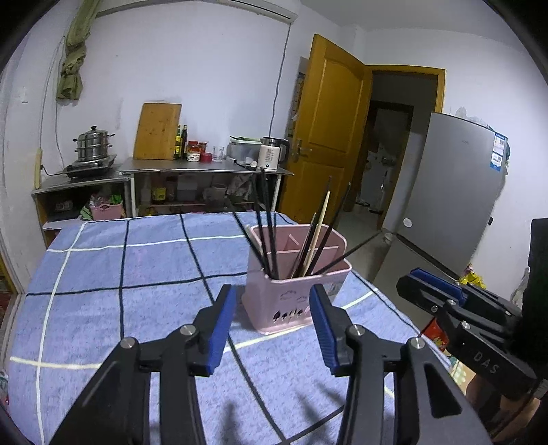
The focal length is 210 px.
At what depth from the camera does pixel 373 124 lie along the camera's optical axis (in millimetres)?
2921

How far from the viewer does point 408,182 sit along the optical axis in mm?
2409

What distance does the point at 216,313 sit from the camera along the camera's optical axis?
3.69 inches

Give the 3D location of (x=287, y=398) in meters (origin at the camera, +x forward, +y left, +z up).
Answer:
(0.208, -0.021, -0.206)

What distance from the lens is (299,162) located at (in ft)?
5.251

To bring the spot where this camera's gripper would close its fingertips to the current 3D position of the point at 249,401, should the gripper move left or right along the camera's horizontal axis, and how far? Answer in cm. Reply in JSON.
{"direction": "left", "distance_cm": 2.6}

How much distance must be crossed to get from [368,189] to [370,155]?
2.147 feet

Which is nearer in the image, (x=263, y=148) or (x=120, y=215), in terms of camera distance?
(x=120, y=215)

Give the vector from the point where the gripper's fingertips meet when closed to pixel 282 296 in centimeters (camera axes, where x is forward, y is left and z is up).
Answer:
(14.5, -1.6, -4.8)

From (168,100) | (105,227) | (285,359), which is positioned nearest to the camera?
(285,359)

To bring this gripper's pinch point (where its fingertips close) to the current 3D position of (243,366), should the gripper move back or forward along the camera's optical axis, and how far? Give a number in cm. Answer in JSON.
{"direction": "forward", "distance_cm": 11.3}

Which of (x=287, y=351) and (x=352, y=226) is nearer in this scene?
(x=287, y=351)

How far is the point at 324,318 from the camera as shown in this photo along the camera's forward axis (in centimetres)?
8.3

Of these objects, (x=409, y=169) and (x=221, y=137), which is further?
(x=409, y=169)

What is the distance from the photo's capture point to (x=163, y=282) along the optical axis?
34.9 centimetres

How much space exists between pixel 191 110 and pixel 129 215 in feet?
2.986

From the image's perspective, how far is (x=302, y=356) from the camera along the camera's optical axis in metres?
0.271

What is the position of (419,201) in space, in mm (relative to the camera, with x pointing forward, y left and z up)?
(937, -811, 188)

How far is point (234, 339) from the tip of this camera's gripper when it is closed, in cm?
19.9

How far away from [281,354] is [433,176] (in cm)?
112.7

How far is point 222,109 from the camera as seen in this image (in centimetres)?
143.7

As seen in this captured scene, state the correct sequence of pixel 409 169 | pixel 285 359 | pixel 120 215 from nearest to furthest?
pixel 285 359, pixel 120 215, pixel 409 169

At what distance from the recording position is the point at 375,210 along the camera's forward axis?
12.031 ft

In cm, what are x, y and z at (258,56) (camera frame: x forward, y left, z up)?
(130.4, 10.7, 150.5)

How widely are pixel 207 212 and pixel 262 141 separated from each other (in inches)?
25.48

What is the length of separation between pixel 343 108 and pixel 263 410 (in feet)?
6.576

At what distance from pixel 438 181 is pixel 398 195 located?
6.706 feet
